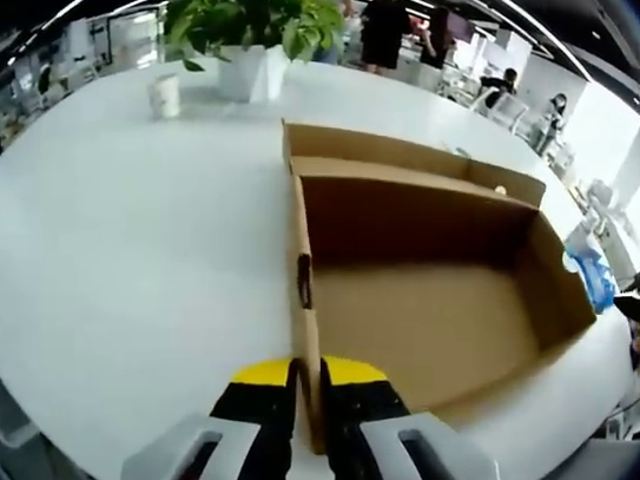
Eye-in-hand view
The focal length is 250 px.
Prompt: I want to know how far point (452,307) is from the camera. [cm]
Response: 19.8 centimeters.

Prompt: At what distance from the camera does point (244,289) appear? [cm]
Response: 19.7 centimeters.

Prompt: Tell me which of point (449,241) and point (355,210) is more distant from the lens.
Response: Point (449,241).

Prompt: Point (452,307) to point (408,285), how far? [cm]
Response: 4.9 centimeters.

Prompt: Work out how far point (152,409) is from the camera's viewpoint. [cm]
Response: 11.9 centimeters.

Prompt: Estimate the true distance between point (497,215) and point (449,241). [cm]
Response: 5.9 centimeters.

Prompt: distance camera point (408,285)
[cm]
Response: 20.4 centimeters.

